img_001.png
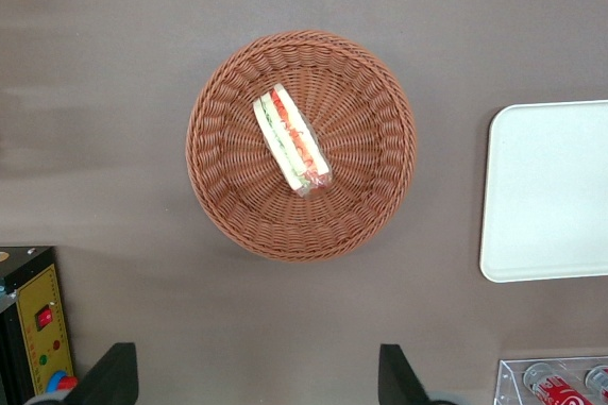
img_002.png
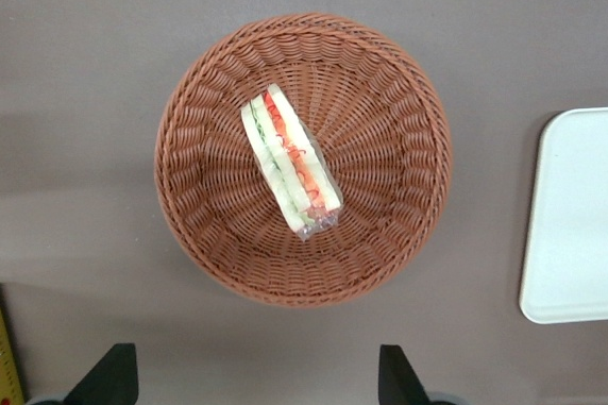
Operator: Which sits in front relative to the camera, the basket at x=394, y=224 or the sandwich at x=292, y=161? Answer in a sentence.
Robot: In this photo, of the basket at x=394, y=224 and the sandwich at x=292, y=161, the one closer to the camera is the sandwich.
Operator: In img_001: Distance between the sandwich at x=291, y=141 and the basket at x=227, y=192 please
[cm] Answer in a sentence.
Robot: The sandwich at x=291, y=141 and the basket at x=227, y=192 sit about 14.0 centimetres from each other.
